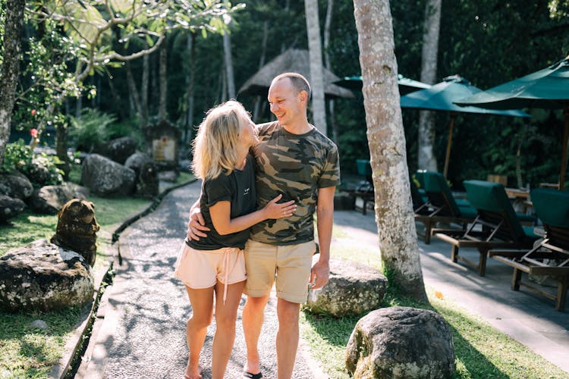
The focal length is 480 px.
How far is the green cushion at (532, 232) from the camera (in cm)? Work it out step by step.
Edges: (523, 230), (543, 230)
Physical size ≈ 27.1 cm
Size in pixels = 543 - 523 = 20 px
Distance = focal length · physical size / size in pixels = 480 · 27.1 / 20 = 650.4 cm
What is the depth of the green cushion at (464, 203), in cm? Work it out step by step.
Edges: (454, 199), (471, 206)
Physical size ≈ 35.0 cm
Size in pixels = √((471 - 454)² + (206 - 199)²) = 18 px
Distance = focal length · physical size / size in pixels = 480 · 35.0 / 18 = 933.3 cm
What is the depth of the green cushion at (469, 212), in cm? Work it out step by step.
Edges: (458, 208), (476, 214)
Physical size ≈ 32.2 cm
Size in pixels = √((476 - 458)² + (214 - 208)²) = 19 px
Distance = focal length · physical size / size in pixels = 480 · 32.2 / 19 = 813.5 cm
